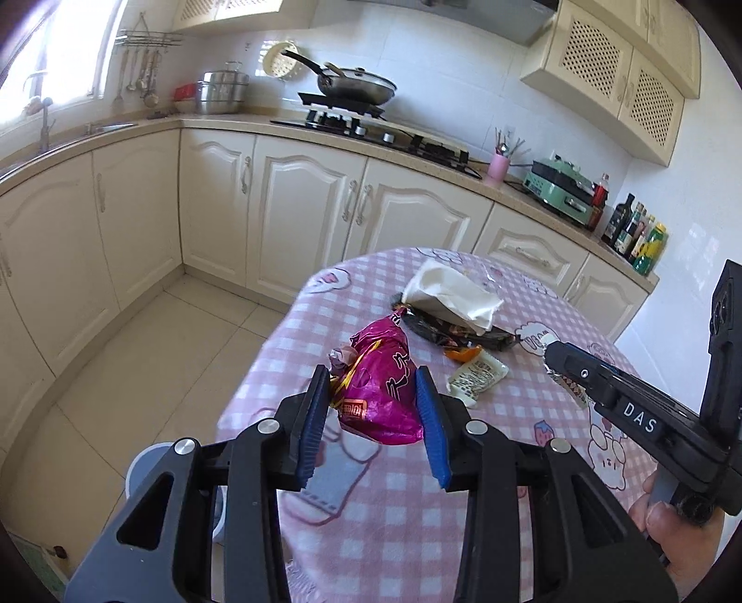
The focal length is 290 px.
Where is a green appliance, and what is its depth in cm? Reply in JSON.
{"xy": [555, 181], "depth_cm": 81.9}
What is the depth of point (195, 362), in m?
0.913
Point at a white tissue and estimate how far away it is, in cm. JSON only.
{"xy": [439, 290], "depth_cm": 26.1}
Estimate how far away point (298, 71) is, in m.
1.084
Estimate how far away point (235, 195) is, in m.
0.950
